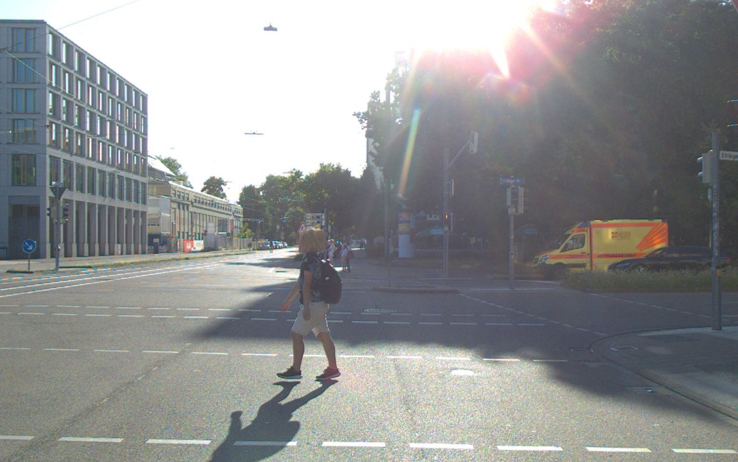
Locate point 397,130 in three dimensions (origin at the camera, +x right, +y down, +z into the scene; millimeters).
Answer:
(1793, -6090, 51085)

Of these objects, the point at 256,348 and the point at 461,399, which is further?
the point at 256,348

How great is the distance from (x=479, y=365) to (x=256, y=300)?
36.7 ft

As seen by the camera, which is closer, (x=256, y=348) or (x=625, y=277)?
(x=256, y=348)

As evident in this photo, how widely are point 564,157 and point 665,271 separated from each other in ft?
53.3

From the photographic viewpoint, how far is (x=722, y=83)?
1719 inches

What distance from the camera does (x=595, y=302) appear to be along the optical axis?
69.1ft

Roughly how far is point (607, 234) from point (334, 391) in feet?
102

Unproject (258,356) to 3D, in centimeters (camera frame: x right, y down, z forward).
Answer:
(-155, 168, 1130)

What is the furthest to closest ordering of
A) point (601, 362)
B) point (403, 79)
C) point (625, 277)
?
point (403, 79), point (625, 277), point (601, 362)

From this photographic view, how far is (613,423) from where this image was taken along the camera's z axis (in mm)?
7313

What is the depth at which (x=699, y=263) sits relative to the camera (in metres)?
26.7

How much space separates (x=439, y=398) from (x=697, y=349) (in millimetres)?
5373

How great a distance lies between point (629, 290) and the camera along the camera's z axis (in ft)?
79.6

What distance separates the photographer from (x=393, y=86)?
51.8 meters

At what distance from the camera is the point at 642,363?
11.0 metres

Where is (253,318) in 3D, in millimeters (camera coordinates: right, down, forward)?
(-2396, 1724, 16567)

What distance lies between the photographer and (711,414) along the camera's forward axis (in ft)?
25.4

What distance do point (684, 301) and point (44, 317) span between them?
51.3 feet

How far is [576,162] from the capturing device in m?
42.6

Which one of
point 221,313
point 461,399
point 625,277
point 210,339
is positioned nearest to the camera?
point 461,399

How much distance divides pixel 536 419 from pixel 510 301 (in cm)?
1434

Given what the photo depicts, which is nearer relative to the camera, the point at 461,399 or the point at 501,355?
the point at 461,399
